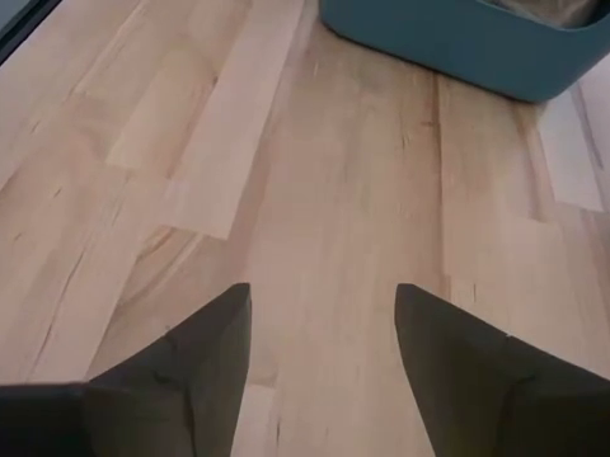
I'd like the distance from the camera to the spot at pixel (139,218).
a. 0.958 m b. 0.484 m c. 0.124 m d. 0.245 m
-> d
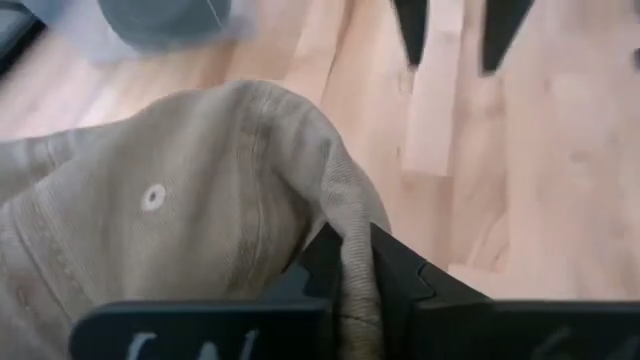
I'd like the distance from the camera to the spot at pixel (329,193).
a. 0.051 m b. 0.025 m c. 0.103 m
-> c
